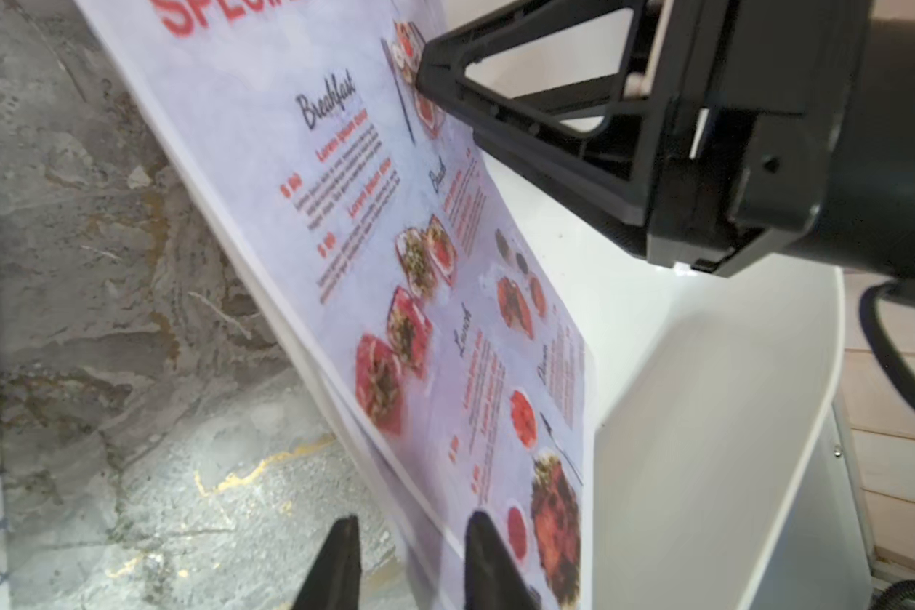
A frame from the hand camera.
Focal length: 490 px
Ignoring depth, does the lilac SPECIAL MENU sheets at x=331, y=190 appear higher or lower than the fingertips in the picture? In the picture, the lilac SPECIAL MENU sheets at x=331, y=190 appears higher than the fingertips.
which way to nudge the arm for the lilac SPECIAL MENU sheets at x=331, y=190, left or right Hmm, left.
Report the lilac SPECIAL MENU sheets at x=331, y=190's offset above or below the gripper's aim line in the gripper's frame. Shift 5.3 cm up.
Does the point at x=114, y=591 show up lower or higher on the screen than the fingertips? In the image, the point at x=114, y=591 appears lower than the fingertips.
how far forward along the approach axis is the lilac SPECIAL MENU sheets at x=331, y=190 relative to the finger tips That'd be 3.6 cm.
